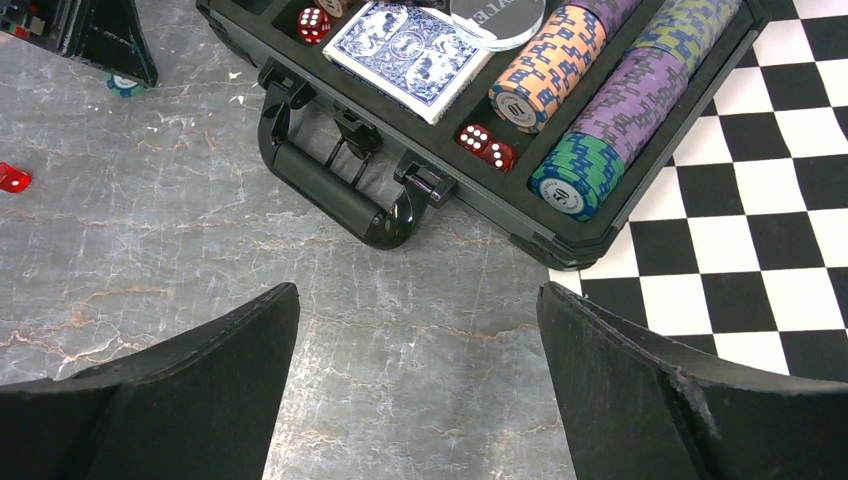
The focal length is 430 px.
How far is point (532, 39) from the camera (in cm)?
25.7
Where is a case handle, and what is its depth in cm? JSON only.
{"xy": [381, 227], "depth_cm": 27.4}
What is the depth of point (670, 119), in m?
0.246
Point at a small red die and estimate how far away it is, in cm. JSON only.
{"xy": [316, 29], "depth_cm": 30.0}
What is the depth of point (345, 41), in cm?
27.4
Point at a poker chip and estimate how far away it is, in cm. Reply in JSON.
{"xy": [531, 89], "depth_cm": 23.9}
